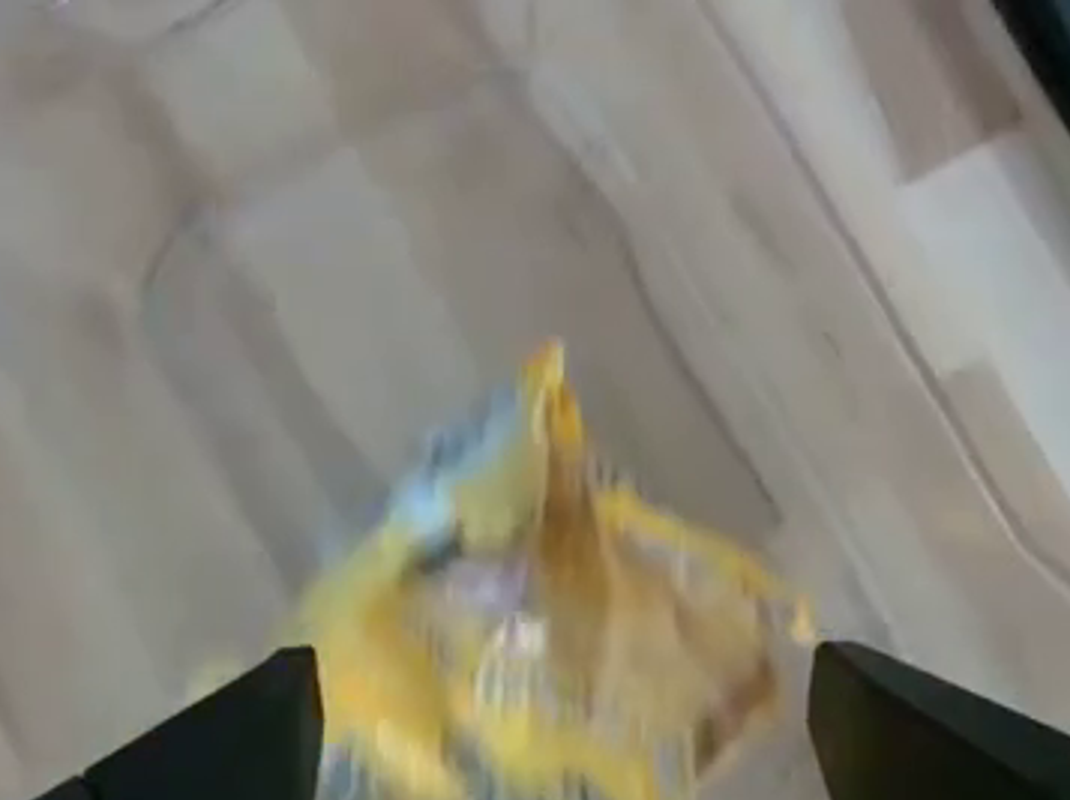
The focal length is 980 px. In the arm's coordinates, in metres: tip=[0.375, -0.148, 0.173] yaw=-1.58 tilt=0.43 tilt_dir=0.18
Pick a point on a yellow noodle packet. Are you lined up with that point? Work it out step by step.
Yellow noodle packet: at (540, 627)
Where the gripper would land: (587, 647)
Offset right in the image ≈ -0.010 m
Offset up in the image ≈ 0.005 m
Image right, in the arm's axes = (cos(yaw), sin(yaw)) = (cos(-1.58), sin(-1.58)) = (-0.009, -1.000)
Image up, in the arm's axes = (-sin(yaw), cos(yaw)) = (1.000, -0.009)
Move = offset right × image right + offset up × image up = -0.010 × (-0.009, -1.000) + 0.005 × (1.000, -0.009) = (0.005, 0.010) m
Goal = tip + move = (0.375, -0.148) + (0.005, 0.010) = (0.380, -0.138) m
Distance to move = √(0.005² + 0.010²) = 0.011 m
Lined up (within 0.02 m)? 0.011 < 0.02, so yes
